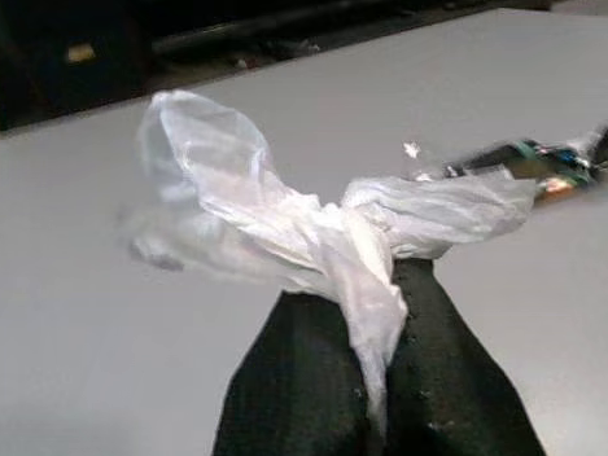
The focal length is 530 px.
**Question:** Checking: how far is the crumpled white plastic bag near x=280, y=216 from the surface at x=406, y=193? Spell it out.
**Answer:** One inch

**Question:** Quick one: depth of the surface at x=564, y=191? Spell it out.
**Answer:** Thirteen inches

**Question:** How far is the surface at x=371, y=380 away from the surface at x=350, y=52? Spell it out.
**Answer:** Thirty-four inches

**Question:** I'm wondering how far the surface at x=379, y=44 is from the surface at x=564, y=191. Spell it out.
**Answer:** Twenty-five inches

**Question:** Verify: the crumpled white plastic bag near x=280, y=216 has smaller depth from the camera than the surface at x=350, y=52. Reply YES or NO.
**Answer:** YES

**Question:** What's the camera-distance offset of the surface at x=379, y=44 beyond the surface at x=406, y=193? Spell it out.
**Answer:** Thirty-one inches

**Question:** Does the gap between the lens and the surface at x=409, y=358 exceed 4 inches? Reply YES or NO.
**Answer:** NO

